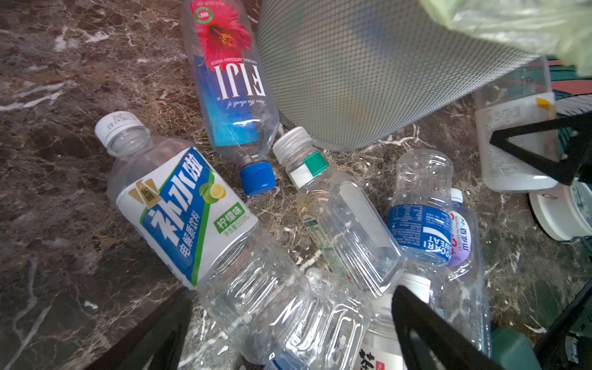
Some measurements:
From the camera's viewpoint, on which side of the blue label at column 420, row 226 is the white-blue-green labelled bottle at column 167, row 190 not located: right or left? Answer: right
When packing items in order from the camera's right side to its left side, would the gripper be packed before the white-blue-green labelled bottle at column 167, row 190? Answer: yes
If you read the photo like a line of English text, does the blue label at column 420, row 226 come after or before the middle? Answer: after
